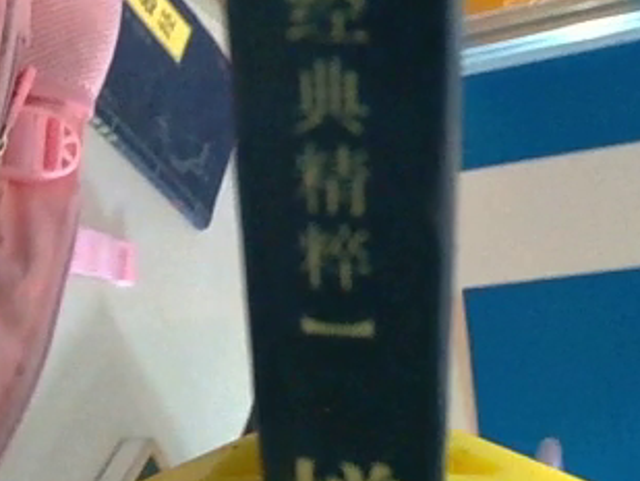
How far does pixel (x=612, y=127) sit from pixel (x=514, y=471)? Answer in mm. Number only. Answer: 710
How far does pixel (x=88, y=426) sit from pixel (x=483, y=264)? Answer in mm. Number only. Answer: 420
How far does pixel (x=562, y=403) sit from pixel (x=23, y=83)? Answer in mm. Number only. Answer: 534
How far does the camera sit from pixel (x=514, y=471)? Answer in mm. Number only. Answer: 79
What is the depth value of pixel (x=562, y=403)? Answer in mm. Number only. Answer: 709
the depth at pixel (x=23, y=83)? Answer in mm. Number only. Answer: 349
What distance is pixel (x=612, y=127) from the camera at? Answer in mm. Number only. Answer: 732
